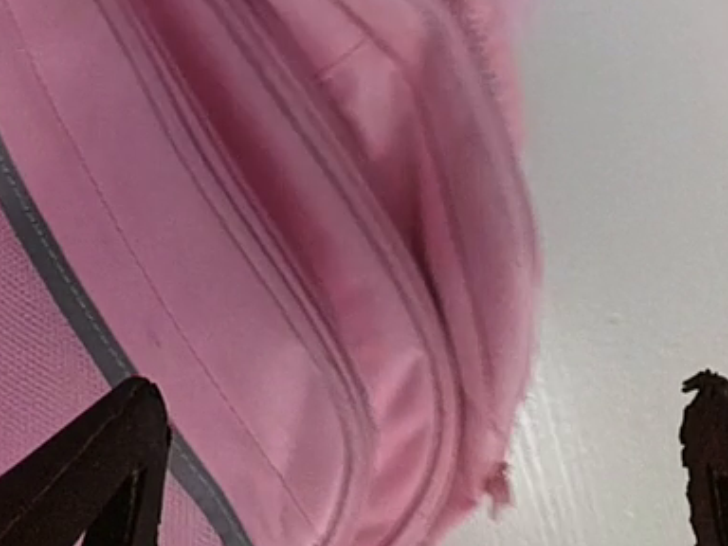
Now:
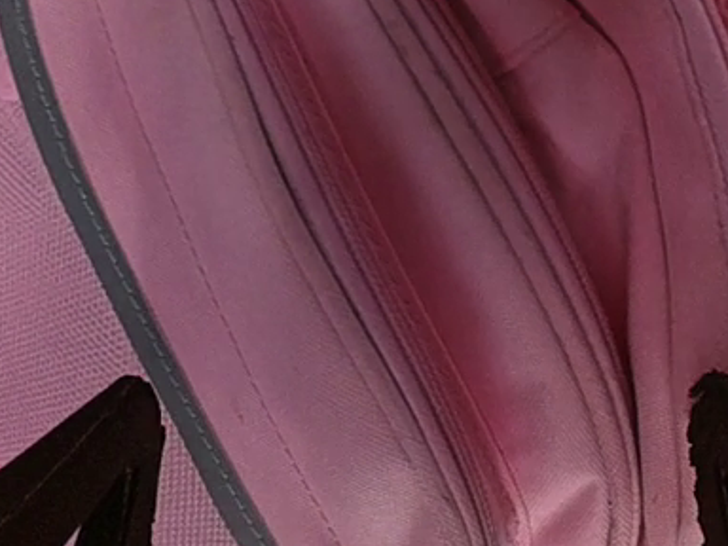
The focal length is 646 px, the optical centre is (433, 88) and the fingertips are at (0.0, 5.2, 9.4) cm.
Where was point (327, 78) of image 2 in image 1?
[200, 86]
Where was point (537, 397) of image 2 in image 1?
[370, 298]
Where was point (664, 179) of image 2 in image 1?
[445, 157]
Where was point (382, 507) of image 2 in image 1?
[278, 383]
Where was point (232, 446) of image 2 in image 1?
[149, 368]
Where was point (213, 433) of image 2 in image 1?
[132, 362]
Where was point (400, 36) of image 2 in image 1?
[257, 55]
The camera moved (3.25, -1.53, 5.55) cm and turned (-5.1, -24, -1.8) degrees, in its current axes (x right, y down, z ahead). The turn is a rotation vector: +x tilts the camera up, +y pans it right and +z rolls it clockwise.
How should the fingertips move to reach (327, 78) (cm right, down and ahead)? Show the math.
In image 1: (200, 86)
Lens distortion: small
With the camera's turn undone = (200, 86) rotated by (5.1, 24, 1.8) degrees = (481, 26)
Shift in x = 481 - 327 = 154 px
Pixels from centre = 481 - 433 = 48 px
Depth = (focal length · move right - pixels from centre · move ahead) / shift = (646 · 3.25 - 48 · 5.55) / 154 = (2099.5 - 266.4) / 154 = 1833.1 / 154 = 11.9 cm
Right of the camera = (x - centre x) · depth / focal length = (327 - 433) · 11.9 / 646 = -2.0 cm
Down from the camera = (y - centre y) · depth / focal length = (78 - 88) · 11.9 / 646 = -0.2 cm
From the fingertips = (right, down, depth) - fingertips = (-2.0, -0.2, 11.9) - (0.0, 5.2, 9.4) = (-2.0, -5.4, 2.5) cm
Is that point where the fingertips would close? no
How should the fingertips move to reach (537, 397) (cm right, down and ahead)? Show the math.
In image 1: (370, 298)
Lens distortion: too large to triangulate
Depth by eye ≈ 10.8 cm
Right of the camera ≈ 1.9 cm
Down from the camera ≈ 5.6 cm
From the fingertips = (right, down, depth) - fingertips = (1.9, 5.6, 10.8) - (0.0, 5.2, 9.4) = (1.9, 0.4, 1.4) cm
Is that point where the fingertips would close? maybe
